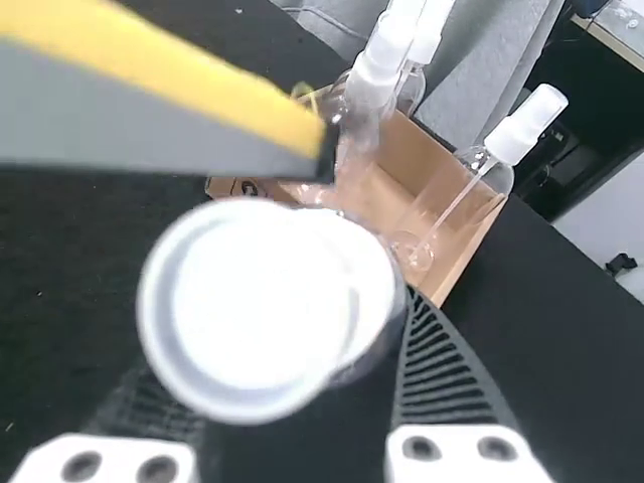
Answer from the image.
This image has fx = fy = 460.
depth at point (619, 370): 33.6 cm.
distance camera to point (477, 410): 8.6 cm.
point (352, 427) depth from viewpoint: 23.3 cm.
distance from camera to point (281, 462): 21.1 cm.
